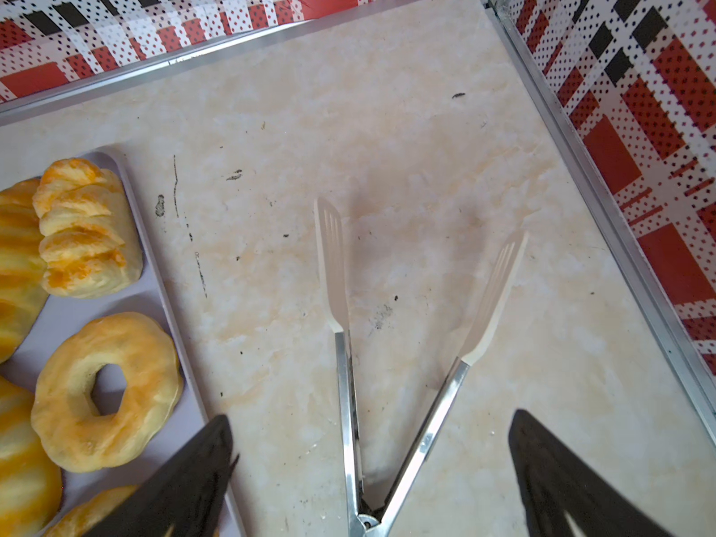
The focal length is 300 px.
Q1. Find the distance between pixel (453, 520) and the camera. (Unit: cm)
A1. Looks like 21.3 centimetres.

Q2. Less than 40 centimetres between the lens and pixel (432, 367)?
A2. Yes

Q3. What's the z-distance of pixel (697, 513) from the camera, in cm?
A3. It's roughly 20.0 centimetres from the lens.

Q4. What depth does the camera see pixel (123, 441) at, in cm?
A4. Pixel (123, 441) sits about 21.8 centimetres away.

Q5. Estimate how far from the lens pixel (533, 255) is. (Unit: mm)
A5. It's 250 millimetres away.

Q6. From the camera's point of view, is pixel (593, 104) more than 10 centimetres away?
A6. Yes

